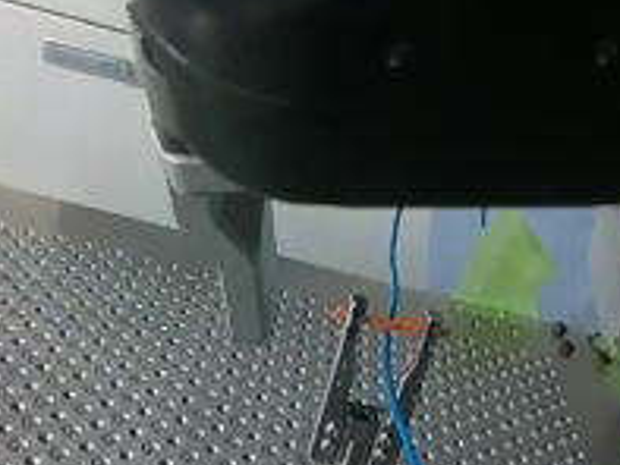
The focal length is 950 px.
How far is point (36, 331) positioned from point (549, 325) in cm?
39.3

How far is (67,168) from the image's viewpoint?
1.207 m

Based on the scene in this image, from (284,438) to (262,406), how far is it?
0.098 ft

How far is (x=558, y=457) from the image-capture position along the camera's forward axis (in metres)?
0.569

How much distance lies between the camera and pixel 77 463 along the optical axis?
0.463 meters

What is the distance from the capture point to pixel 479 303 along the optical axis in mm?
751

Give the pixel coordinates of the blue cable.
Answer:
(410, 463)

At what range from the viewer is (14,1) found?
1.136 metres

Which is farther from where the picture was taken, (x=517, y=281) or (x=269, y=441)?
(x=517, y=281)

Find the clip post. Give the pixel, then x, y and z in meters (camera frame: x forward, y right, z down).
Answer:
(354, 410), at (0.335, 0.016, 0.063)

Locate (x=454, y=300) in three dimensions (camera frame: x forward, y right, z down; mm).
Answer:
(747, 114, 53)

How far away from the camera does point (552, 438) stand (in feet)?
1.930

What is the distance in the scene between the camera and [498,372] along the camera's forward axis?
654 mm

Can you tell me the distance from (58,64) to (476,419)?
76.3cm

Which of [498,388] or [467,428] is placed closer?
[467,428]

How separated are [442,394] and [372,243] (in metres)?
0.632

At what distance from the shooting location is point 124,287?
25.02 inches

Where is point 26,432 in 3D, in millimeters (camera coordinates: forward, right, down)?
(477, -140, 99)

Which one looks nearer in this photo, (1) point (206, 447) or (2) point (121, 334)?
(1) point (206, 447)
